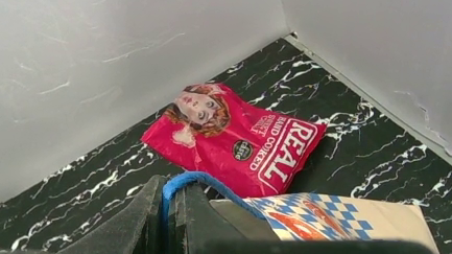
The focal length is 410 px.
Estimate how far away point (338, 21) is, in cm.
69.5
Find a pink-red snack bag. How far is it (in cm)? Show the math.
Location: (253, 147)
Endpoints: (164, 113), (302, 168)
Apparent size = √((302 - 164)² + (168 - 113)²) = 149 px
Real size ≈ 22.7 cm
Distance from the camera = focal length × real size / apparent size = 410 × 22.7 / 149 = 62.5 cm
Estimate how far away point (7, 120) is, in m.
0.749
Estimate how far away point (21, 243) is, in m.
0.729
